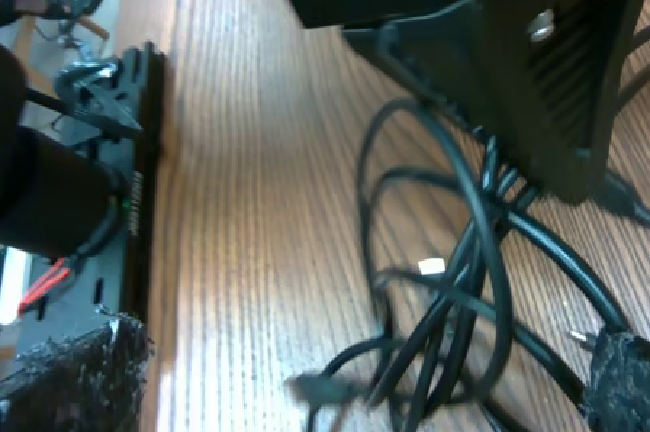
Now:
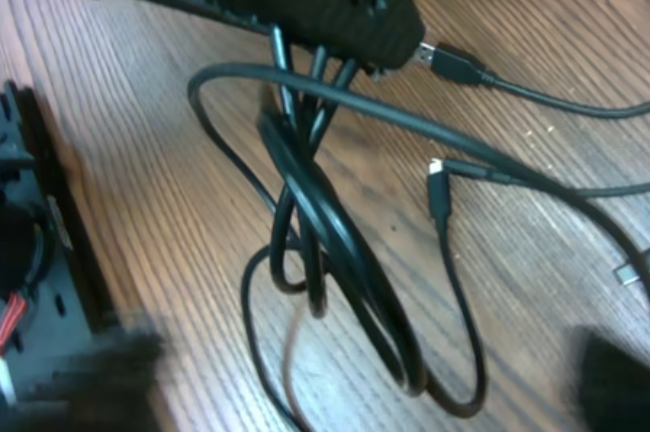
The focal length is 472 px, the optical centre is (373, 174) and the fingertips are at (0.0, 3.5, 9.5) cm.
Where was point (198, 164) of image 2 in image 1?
[293, 205]
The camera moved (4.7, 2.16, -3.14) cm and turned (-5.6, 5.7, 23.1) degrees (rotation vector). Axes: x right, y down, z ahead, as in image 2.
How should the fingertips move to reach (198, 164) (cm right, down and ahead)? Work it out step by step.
Same point in image 1: (293, 205)
Lens distortion: small
Corrected for the turn = (293, 205) rotated by (5.6, -5.7, -23.1) degrees = (255, 199)
Disparity in x = 255 − 198 = 57 px
Pixels from centre = 255 − 373 = -118 px
Depth = (focal length × move right − pixels from centre × move ahead) ÷ disparity = (472 × 4.7 − (-118) × (-3.14)) ÷ 57 = (2218.4 − 370.52) ÷ 57 = 1847.88 ÷ 57 = 32.4 cm
Right of the camera = (x − centre x) × depth ÷ focal length = (198 − 373) × 32.4 ÷ 472 = -12.0 cm
Down from the camera = (y − centre y) × depth ÷ focal length = (164 − 174) × 32.4 ÷ 472 = -0.7 cm
Offset = (right, down, depth) − fingertips = (-12.0, -0.7, 32.4) − (0.0, 3.5, 9.5) = (-12.0, -4.2, 22.9) cm
Between the fingers? no
